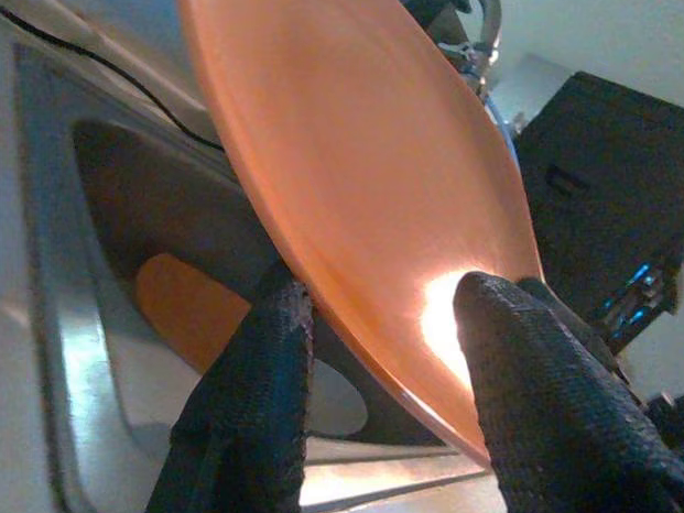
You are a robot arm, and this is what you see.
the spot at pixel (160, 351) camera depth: 199 millimetres.
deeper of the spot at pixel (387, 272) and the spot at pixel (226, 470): The spot at pixel (387, 272).
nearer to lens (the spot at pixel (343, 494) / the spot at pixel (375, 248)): The spot at pixel (375, 248).
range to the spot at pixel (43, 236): 204 millimetres.
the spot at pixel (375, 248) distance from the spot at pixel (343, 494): 141 millimetres.
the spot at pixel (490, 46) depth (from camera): 403 millimetres.
